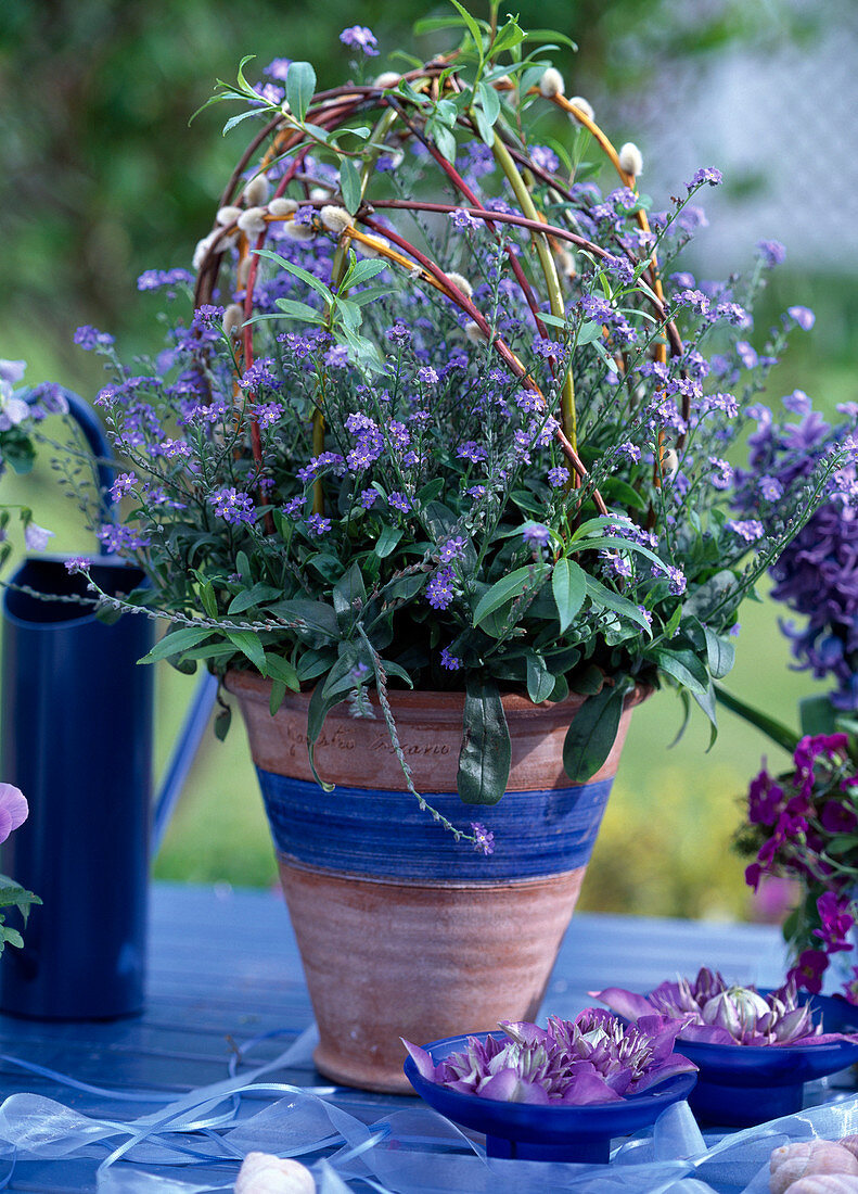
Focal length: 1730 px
Tell me how far it is between the point at (525, 792) and the yellow-green willow twig located at (549, 276). Measure in inches.
Roughly 9.3 inches.

distance from camera to the point at (485, 860)? Measure in inches.
31.3 inches.

I'm checking: the yellow-green willow twig located at (549, 276) further than 18 inches from the camera?
yep

Tell which is farther away: the blue glass bowl located at (543, 1120) or the point at (12, 1014).
I'd go with the point at (12, 1014).

Under 70 inches from the camera, the terracotta flower pot located at (417, 876)?
yep

Estimate the camera's range to the magenta flower located at (562, 1061). Measure in inches.
Approximately 28.2 inches.

how far away is the point at (351, 571) from the camera in this shot
Measure in inches.
Its depth is about 30.0 inches.

